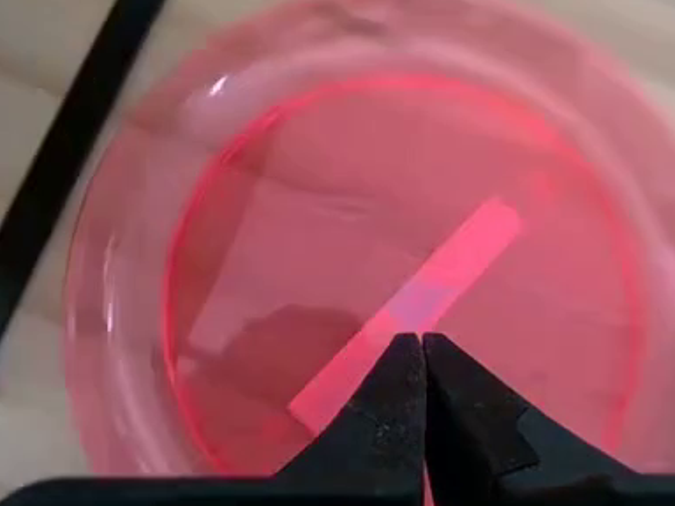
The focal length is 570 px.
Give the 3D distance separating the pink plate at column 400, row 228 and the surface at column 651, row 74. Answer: Straight line: 10 centimeters.
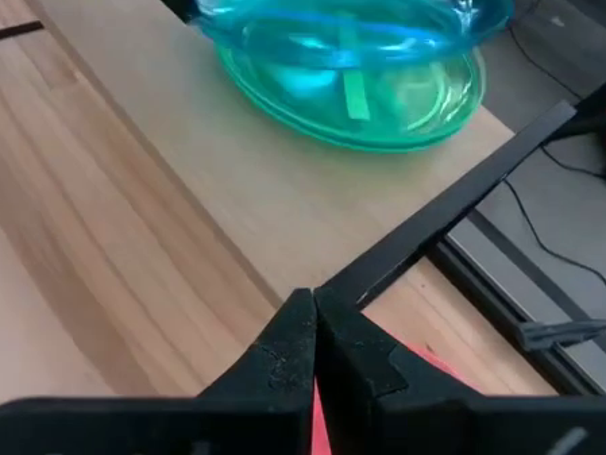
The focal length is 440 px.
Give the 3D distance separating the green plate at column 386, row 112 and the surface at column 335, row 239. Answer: Straight line: 8 centimeters.
